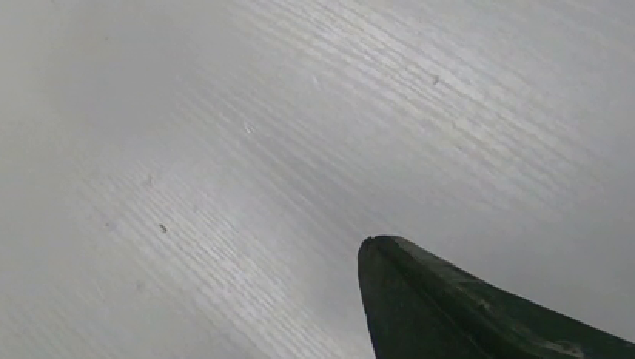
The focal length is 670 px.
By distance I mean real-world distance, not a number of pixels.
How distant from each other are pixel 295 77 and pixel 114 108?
3.31 inches

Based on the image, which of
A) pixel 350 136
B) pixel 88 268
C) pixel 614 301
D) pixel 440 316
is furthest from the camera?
pixel 88 268

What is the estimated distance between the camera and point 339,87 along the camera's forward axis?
0.881 ft

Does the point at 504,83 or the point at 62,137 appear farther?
the point at 62,137

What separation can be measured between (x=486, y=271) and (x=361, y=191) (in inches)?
2.04

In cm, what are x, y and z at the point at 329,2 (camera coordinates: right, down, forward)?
(0.4, -7.1, 27.2)

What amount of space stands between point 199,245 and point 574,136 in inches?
5.69

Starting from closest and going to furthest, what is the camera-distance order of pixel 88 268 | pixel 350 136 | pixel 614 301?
1. pixel 614 301
2. pixel 350 136
3. pixel 88 268

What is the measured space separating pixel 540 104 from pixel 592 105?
16 millimetres

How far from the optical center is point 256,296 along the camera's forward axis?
270 mm

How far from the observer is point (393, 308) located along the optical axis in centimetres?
13.1

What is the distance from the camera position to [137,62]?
0.948 feet

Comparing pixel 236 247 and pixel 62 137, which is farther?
pixel 62 137

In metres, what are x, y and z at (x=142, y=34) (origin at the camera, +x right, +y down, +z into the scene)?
(-0.079, -0.065, 0.289)

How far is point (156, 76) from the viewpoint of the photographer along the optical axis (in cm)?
28.7

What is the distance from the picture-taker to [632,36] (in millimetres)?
248

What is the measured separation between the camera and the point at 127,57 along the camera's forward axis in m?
0.291

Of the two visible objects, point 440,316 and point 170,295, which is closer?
point 440,316

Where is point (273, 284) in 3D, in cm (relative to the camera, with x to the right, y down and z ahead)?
(-1.8, 4.2, 26.9)

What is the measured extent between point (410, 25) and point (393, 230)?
7.8 cm

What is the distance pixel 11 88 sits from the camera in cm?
30.4

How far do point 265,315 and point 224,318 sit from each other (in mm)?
18

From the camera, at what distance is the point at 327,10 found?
272 mm
